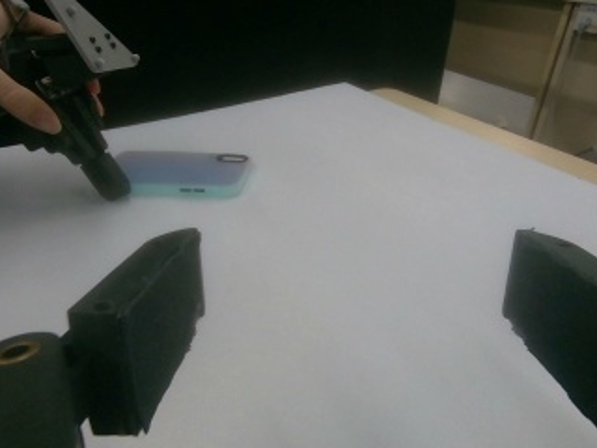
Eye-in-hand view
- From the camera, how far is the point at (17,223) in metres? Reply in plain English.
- The point at (17,223) sits about 0.350 metres away.
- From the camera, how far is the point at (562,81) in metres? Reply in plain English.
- The point at (562,81) sits about 1.492 metres away.
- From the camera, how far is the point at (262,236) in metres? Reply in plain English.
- The point at (262,236) sits about 0.329 metres away.
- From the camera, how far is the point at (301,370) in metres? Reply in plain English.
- The point at (301,370) sits about 0.225 metres away.
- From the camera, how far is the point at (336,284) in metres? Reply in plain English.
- The point at (336,284) sits about 0.281 metres away.
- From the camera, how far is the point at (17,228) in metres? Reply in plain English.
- The point at (17,228) sits about 0.343 metres away.
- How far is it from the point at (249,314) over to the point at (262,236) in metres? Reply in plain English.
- Around 0.083 metres.
